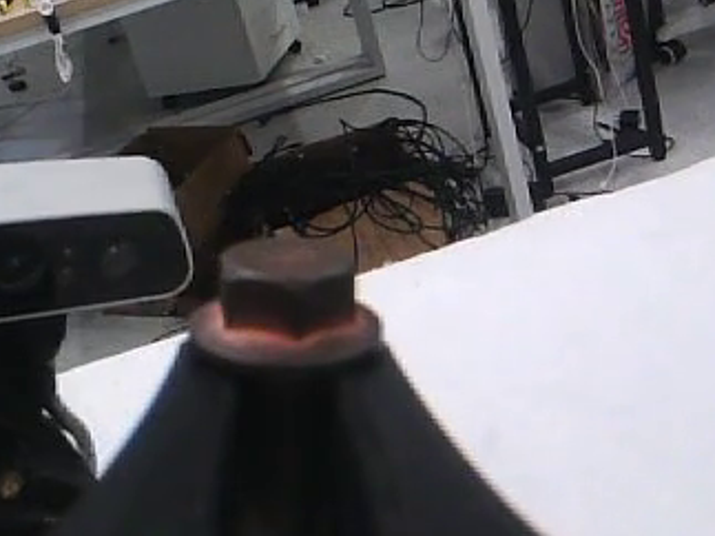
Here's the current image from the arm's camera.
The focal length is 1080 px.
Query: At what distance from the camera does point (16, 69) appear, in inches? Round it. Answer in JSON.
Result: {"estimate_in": 141}
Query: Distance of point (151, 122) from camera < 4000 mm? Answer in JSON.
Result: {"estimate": true}
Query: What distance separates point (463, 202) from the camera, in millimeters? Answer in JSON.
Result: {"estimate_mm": 2104}
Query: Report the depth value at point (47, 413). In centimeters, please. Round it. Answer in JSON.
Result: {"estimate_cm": 24}
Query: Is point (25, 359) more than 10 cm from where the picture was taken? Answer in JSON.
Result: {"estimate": true}
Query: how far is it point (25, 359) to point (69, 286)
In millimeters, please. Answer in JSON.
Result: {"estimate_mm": 23}
